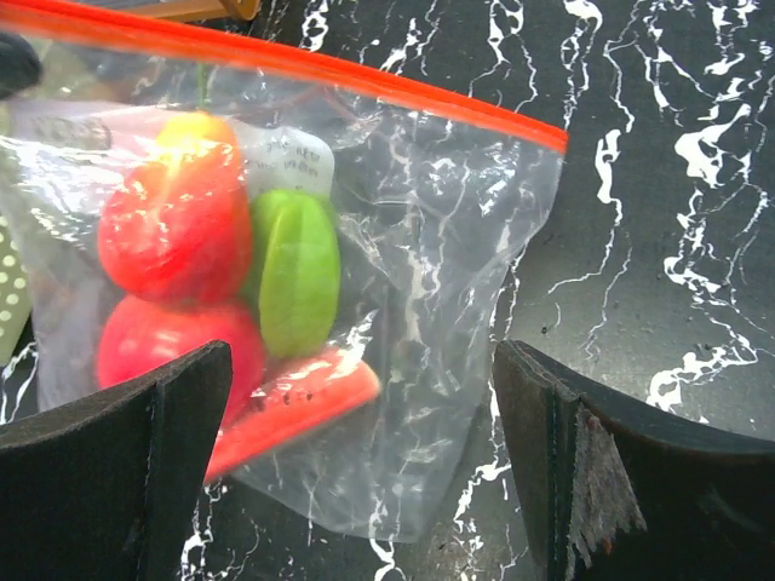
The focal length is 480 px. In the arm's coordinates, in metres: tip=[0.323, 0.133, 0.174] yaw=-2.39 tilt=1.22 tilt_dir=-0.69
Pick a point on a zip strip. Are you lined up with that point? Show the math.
Zip strip: pixel (90, 24)
Where the gripper would land, going straight down: (453, 399)
Gap right in the picture ~ -0.084 m
Gap up in the picture ~ 0.110 m
Picture right, in the arm's axes = (cos(yaw), sin(yaw)) = (cos(-2.39), sin(-2.39)) = (-0.731, -0.683)
Picture up, in the arm's axes = (-sin(yaw), cos(yaw)) = (0.683, -0.731)
Move = gap right * picture right + gap up * picture up = -0.084 * (-0.731, -0.683) + 0.110 * (0.683, -0.731) = (0.137, -0.023) m
Goal = tip + move = (0.323, 0.133) + (0.137, -0.023) = (0.460, 0.110) m
Distance to move = sqrt(0.137**2 + (-0.023)**2) = 0.139 m
Lined up (within 0.02 m)? 0.139 >= 0.02, so no
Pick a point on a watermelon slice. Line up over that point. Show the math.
Watermelon slice: pixel (319, 387)
Where the gripper would land, going straight down: (453, 399)
Gap right in the picture ~ -0.063 m
Gap up in the picture ~ 0.003 m
Picture right, in the arm's axes = (cos(yaw), sin(yaw)) = (cos(-2.39), sin(-2.39)) = (-0.731, -0.683)
Picture up, in the arm's axes = (-sin(yaw), cos(yaw)) = (0.683, -0.731)
Move = gap right * picture right + gap up * picture up = -0.063 * (-0.731, -0.683) + 0.003 * (0.683, -0.731) = (0.048, 0.041) m
Goal = tip + move = (0.323, 0.133) + (0.048, 0.041) = (0.371, 0.174) m
Distance to move = sqrt(0.048**2 + 0.041**2) = 0.063 m
Lined up before moving (within 0.02 m)? 0.063 >= 0.02, so no
